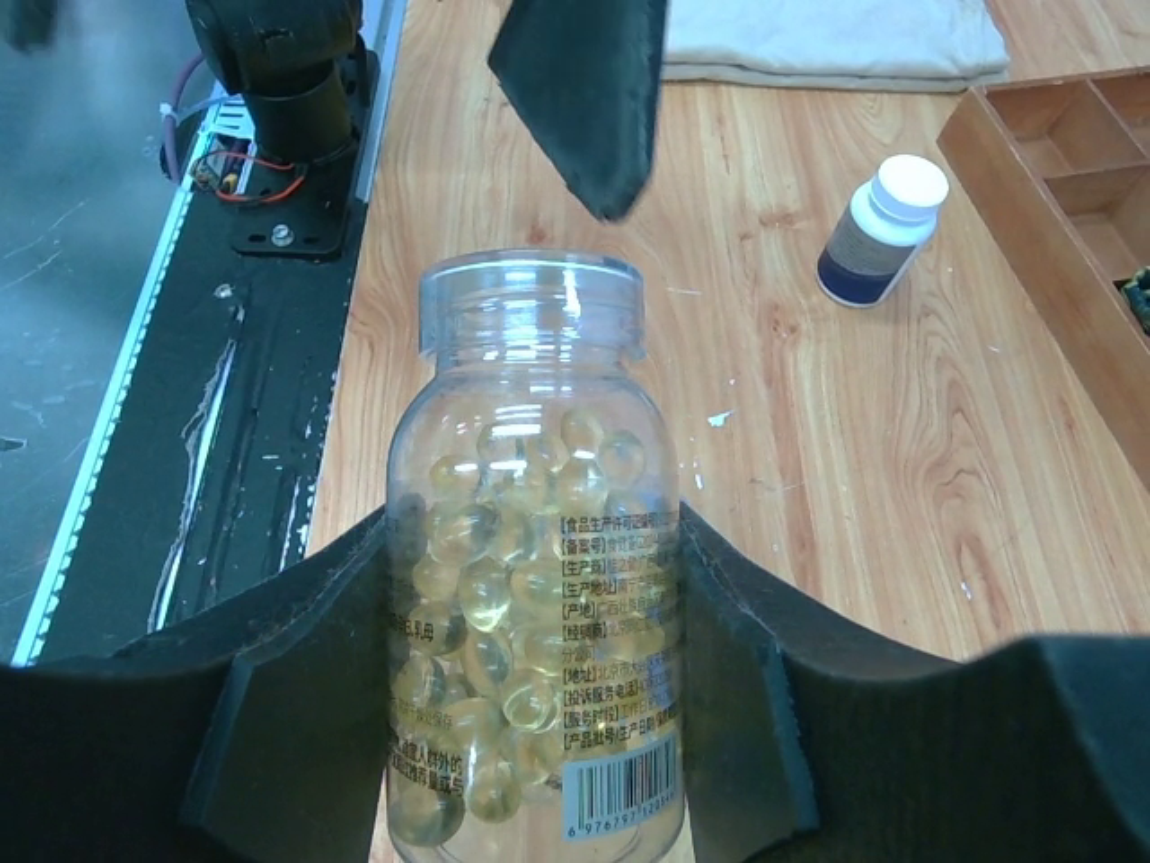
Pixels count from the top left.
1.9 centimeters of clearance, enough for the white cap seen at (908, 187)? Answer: no
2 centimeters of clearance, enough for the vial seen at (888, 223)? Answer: no
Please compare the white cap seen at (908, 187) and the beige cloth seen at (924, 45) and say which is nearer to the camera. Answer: white cap
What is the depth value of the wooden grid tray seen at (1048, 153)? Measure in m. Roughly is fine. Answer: 0.52
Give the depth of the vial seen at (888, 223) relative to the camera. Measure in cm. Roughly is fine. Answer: 39
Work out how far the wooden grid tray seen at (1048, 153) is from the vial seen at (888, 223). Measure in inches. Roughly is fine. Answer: 9
